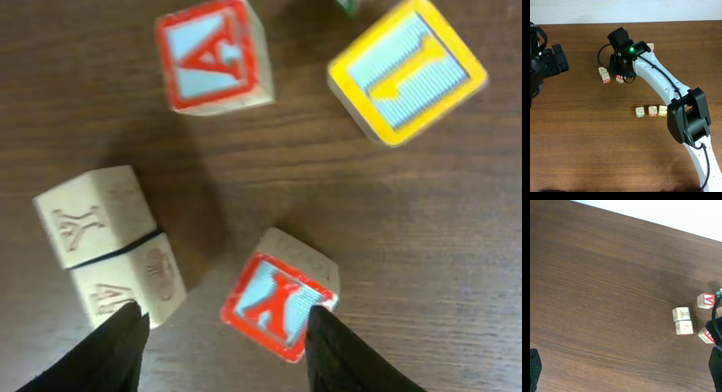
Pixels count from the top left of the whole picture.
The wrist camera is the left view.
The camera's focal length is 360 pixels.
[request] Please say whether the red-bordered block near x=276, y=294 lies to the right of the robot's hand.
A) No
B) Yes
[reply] B) Yes
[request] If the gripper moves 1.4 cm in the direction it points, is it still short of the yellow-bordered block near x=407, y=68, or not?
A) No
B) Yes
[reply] B) Yes
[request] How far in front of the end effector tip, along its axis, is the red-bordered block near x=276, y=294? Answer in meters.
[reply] 0.021 m
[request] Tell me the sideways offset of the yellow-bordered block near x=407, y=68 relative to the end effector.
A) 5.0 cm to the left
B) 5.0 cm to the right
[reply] B) 5.0 cm to the right
